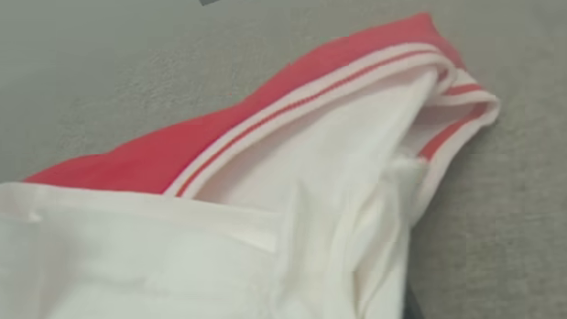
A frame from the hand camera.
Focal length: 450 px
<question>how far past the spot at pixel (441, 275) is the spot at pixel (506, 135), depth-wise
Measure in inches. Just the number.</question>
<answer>0.9</answer>
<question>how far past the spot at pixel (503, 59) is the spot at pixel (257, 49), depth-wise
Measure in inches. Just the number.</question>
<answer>3.7</answer>
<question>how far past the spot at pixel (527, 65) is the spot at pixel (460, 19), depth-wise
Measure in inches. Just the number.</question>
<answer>1.5</answer>
